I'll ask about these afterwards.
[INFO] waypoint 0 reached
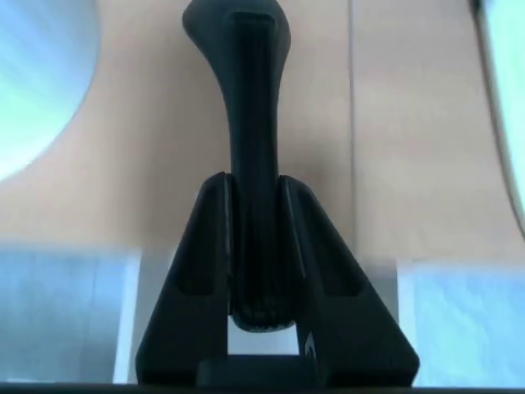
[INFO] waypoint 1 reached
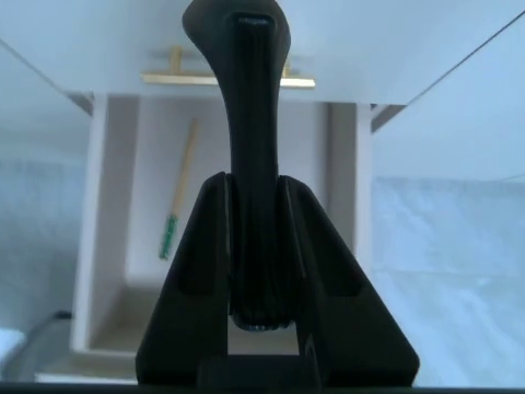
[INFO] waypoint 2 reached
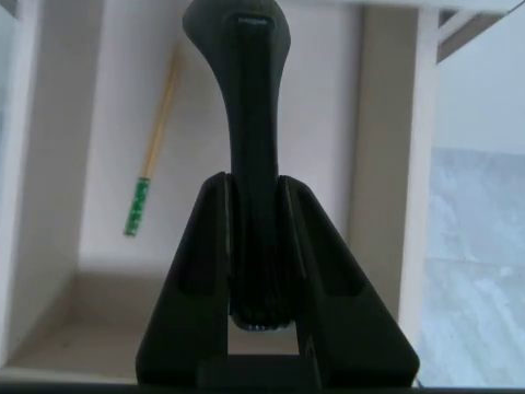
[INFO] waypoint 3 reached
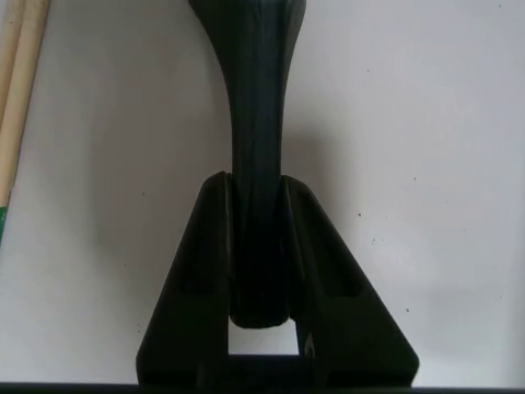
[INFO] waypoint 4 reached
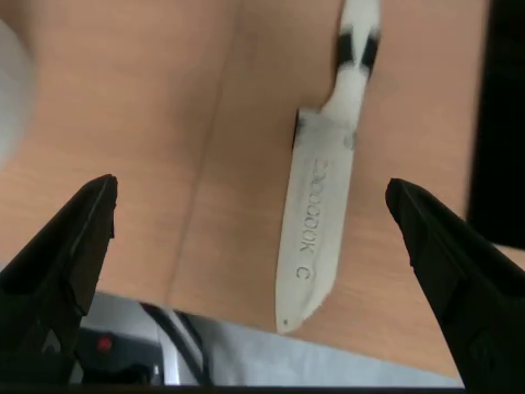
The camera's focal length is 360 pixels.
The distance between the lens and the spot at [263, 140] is 11.5 in.
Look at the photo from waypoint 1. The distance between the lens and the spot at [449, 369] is 37.4 in.
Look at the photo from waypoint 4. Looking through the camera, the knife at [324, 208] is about 10.7 in away.
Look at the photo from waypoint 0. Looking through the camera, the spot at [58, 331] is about 38.3 in away.
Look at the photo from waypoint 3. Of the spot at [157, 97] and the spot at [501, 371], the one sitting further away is the spot at [501, 371].
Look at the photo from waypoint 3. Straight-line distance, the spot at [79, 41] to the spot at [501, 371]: 9.7 in.
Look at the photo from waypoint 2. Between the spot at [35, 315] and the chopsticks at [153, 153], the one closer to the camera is the spot at [35, 315].
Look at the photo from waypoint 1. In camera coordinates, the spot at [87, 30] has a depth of 12.4 in.
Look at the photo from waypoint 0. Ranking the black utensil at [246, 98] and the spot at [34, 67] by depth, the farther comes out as the spot at [34, 67].
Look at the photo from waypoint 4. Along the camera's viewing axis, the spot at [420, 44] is 12.7 in out.
